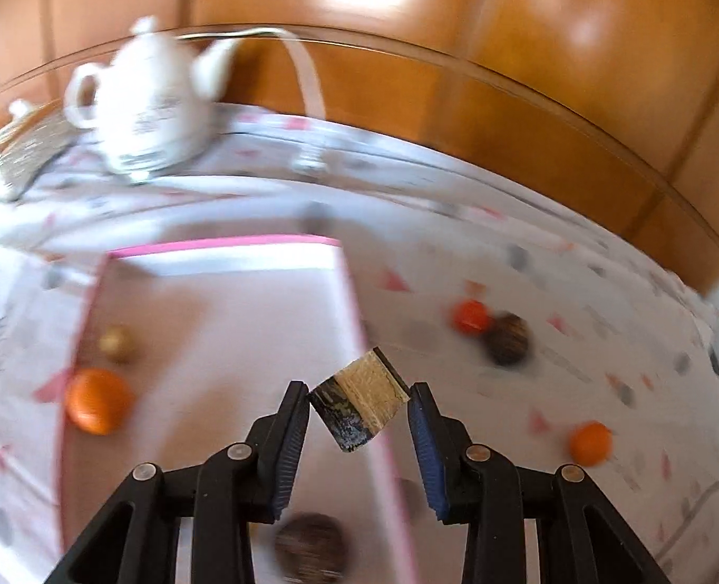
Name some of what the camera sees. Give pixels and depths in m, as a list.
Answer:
- dark block (358,405): 0.102 m
- dark round fruit (508,339): 0.232 m
- pink tray (345,286): 0.214 m

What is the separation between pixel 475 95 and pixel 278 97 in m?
0.258

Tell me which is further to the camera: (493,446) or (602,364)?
(602,364)

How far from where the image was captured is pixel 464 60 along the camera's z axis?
1.007 feet

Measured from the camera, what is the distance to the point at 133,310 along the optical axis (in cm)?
19.7

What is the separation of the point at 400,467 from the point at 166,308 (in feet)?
0.631

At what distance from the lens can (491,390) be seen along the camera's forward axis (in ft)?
0.735

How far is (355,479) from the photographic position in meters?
0.162

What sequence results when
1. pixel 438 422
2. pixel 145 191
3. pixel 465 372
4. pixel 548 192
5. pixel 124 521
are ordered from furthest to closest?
pixel 548 192 → pixel 145 191 → pixel 465 372 → pixel 438 422 → pixel 124 521

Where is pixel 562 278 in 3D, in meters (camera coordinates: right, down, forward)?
(0.237, -0.018, 0.327)

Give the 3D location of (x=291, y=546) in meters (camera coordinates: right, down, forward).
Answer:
(-0.032, 0.118, 0.115)

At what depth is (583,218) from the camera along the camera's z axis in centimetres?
40.9

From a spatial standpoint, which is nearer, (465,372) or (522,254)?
(465,372)

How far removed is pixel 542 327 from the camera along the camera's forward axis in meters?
0.282

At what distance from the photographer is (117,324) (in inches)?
7.37

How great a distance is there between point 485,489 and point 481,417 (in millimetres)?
170

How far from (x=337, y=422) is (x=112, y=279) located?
213 millimetres

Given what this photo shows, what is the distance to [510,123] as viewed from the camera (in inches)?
13.81
